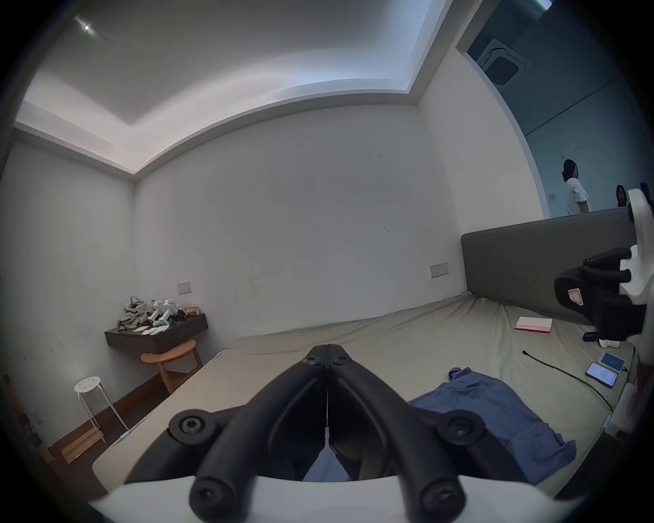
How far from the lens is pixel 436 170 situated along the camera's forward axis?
1.388m

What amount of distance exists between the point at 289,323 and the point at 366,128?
68.85 inches

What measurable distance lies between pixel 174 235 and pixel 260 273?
96.8 cm

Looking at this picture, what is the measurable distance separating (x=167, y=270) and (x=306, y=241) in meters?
1.391

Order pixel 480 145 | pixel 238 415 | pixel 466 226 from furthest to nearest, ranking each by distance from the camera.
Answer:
pixel 466 226 → pixel 480 145 → pixel 238 415

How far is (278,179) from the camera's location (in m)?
1.410

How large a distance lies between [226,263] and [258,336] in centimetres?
63.6

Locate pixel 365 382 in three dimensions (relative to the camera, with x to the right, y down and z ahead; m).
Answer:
(0.016, 0.051, 0.071)

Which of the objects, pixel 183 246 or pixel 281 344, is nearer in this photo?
pixel 281 344

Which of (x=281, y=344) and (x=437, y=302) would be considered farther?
(x=437, y=302)

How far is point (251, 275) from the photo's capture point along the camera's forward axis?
4.678ft

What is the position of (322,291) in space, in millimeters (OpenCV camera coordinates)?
(-34, 214, 1419)

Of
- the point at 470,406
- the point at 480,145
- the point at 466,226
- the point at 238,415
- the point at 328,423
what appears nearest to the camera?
the point at 238,415

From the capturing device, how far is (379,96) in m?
1.287

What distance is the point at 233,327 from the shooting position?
1437 millimetres

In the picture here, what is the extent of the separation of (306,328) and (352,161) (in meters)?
1.357

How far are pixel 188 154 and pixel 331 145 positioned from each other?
1443 mm

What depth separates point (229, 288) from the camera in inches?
56.35

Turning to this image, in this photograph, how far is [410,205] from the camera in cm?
139.8

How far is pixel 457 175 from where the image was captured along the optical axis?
1250 millimetres

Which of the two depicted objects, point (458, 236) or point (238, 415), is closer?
point (238, 415)

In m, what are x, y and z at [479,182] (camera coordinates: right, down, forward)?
(1.097, -0.577, 1.031)

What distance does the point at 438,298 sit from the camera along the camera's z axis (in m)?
1.404
